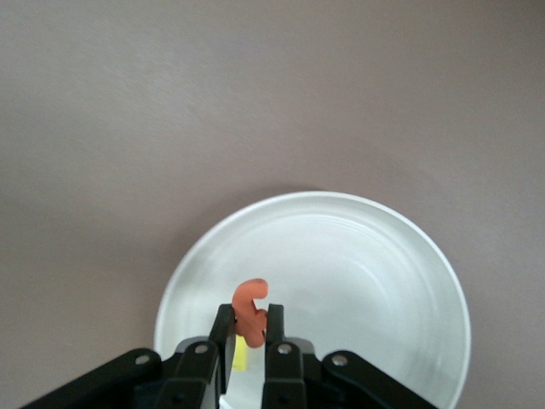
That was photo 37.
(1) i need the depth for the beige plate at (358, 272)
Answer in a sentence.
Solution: The camera depth at the beige plate at (358, 272) is 21.8 cm.
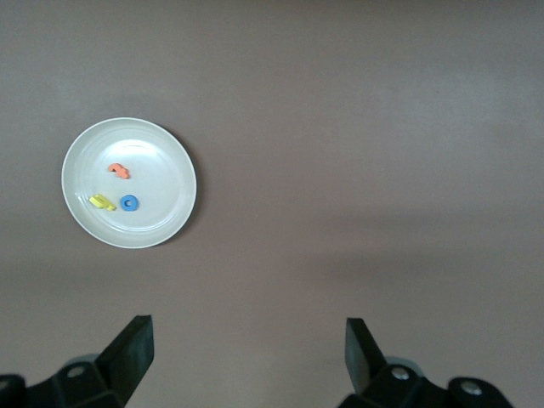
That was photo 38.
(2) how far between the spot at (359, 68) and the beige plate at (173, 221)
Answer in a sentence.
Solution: Taking depth into account, the spot at (359, 68) and the beige plate at (173, 221) are 37.3 cm apart.
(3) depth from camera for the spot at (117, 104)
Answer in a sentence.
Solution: From the viewpoint of this photo, the spot at (117, 104) is 49.5 cm away.
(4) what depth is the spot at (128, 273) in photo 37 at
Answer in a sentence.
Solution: From where the picture was taken, the spot at (128, 273) in photo 37 is about 22.2 cm away.
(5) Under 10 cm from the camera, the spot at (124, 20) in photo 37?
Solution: Nope
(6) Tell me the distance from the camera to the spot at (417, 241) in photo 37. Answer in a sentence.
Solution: The spot at (417, 241) in photo 37 appears at a camera distance of 21.1 cm.
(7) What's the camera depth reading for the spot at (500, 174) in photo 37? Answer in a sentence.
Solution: The z-distance from the camera to the spot at (500, 174) in photo 37 is 22.9 cm.
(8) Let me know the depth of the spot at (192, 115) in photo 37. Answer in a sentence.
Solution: As far as I can tell, the spot at (192, 115) in photo 37 is 21.8 cm from the camera.
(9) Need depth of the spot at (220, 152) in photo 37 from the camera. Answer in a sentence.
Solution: The distance between the lens and the spot at (220, 152) in photo 37 is 22.0 cm.
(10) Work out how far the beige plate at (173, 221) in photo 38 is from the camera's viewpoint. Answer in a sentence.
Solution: Measured from the camera, the beige plate at (173, 221) in photo 38 is 51.3 cm away.
